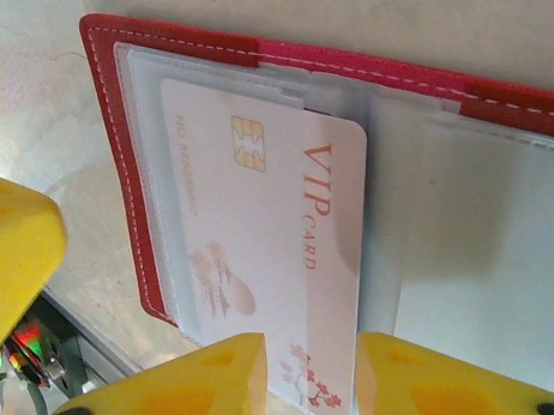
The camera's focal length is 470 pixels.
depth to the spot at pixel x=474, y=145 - 73 mm.
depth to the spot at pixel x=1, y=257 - 103 mm.
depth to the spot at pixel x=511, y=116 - 69 mm.
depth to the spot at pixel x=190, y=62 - 101 mm.
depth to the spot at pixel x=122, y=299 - 207 mm.
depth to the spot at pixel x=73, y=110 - 162 mm.
